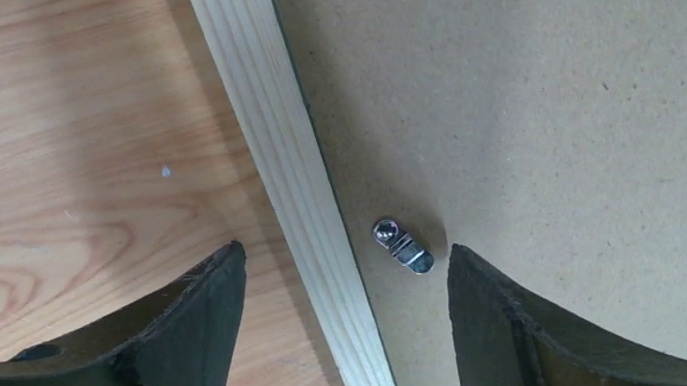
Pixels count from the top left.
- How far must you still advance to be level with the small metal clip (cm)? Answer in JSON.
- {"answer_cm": 0.6}
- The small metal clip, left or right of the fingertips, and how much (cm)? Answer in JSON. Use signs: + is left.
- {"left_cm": -1.3}
